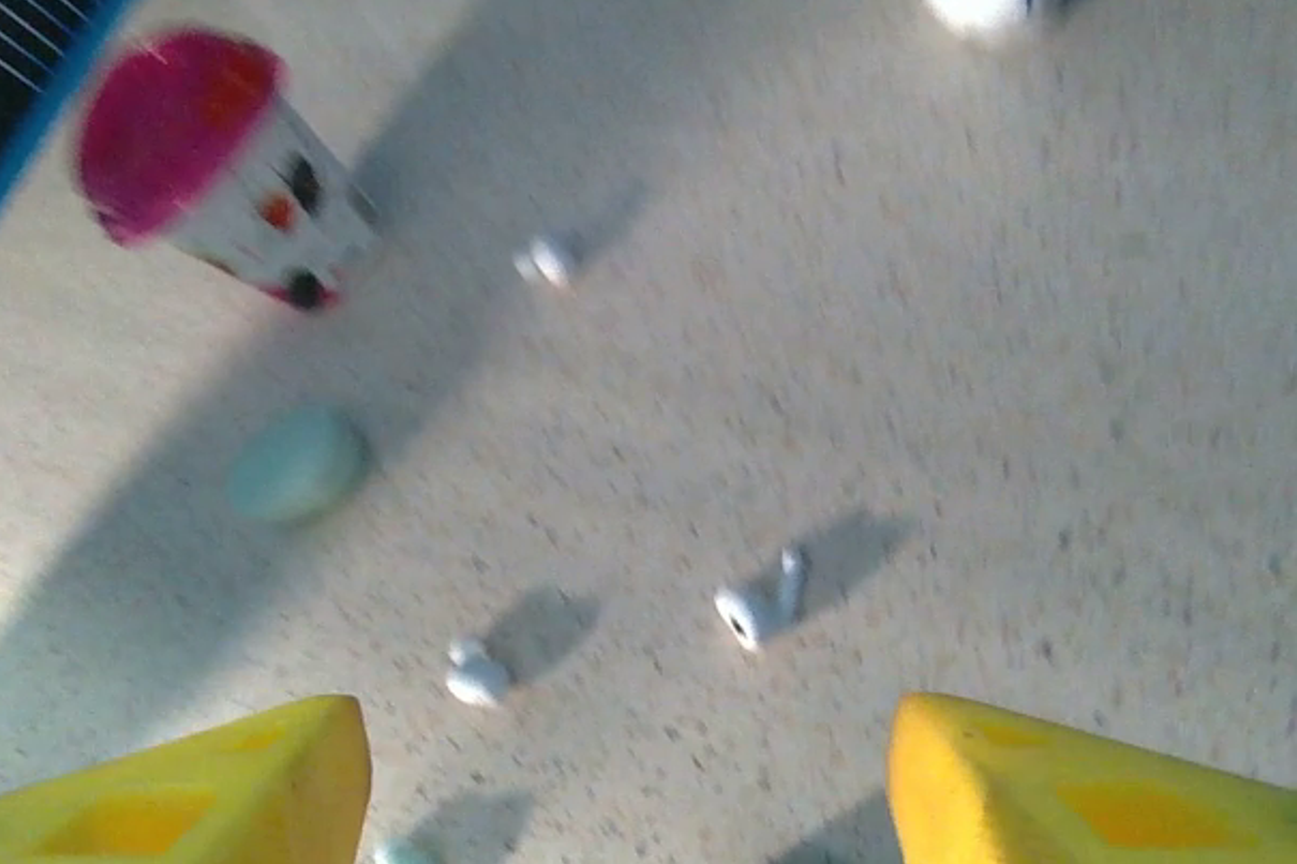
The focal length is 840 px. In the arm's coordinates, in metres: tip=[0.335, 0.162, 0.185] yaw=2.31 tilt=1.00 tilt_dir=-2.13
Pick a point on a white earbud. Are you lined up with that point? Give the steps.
White earbud: pixel (755, 612)
Spot straight below the gripper: (867, 815)
Error right in the image ≈ -0.022 m
Error up in the image ≈ 0.056 m
Image right, in the arm's axes = (cos(yaw), sin(yaw)) = (cos(2.31), sin(2.31)) = (-0.674, 0.739)
Image up, in the arm's axes = (-sin(yaw), cos(yaw)) = (-0.739, -0.674)
Move = error right * image right + error up * image up = -0.022 * (-0.674, 0.739) + 0.056 * (-0.739, -0.674) = (-0.027, -0.054) m
New position = tip + move = (0.335, 0.162) + (-0.027, -0.054) = (0.308, 0.108) m
Length of the move = sqrt((-0.027)^2 + (-0.054)^2) = 0.060 m
Lined up (within 0.02 m)? 0.060 >= 0.02, so no
